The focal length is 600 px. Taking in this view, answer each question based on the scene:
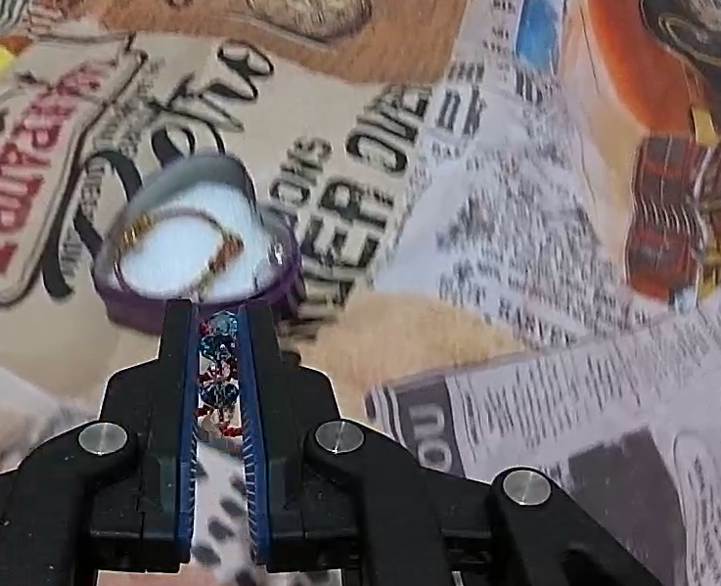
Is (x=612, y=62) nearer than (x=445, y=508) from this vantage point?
No

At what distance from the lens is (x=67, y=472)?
0.231 ft

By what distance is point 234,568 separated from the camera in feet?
0.655

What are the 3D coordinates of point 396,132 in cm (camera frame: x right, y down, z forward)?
(2.5, -10.3, 38.7)

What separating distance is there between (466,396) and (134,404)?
0.194 meters

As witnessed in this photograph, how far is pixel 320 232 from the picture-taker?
0.333 meters

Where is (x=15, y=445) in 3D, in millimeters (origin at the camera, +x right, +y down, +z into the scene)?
(-144, 73, 228)

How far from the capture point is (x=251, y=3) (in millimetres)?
524

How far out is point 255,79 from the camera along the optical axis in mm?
429

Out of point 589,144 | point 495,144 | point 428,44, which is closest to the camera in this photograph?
point 495,144

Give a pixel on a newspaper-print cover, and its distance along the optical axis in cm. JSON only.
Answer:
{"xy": [568, 210], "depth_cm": 38.0}

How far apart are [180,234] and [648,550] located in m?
0.281

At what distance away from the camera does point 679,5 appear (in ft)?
1.870

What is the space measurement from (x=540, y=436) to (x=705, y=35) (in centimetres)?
52.9

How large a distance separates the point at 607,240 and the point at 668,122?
23.2cm

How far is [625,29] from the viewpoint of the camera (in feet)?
1.843

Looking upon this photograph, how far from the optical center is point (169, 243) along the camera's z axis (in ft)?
0.967

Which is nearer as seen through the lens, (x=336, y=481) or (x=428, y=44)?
(x=336, y=481)
